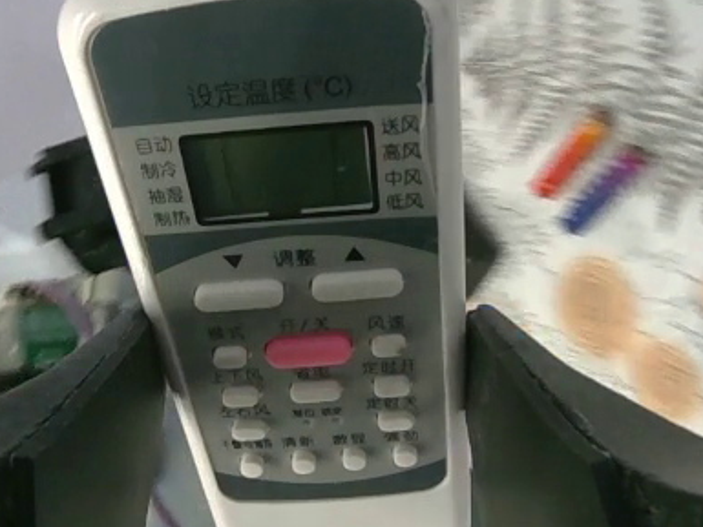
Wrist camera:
Where along the depth axis is point (616, 372), counting from the camera? 318 mm
What distance separates point (482, 123) from the camera? 375 mm
Depth estimate for point (634, 358), please. 309 mm
What's the range from the camera to point (313, 312)? 125 mm
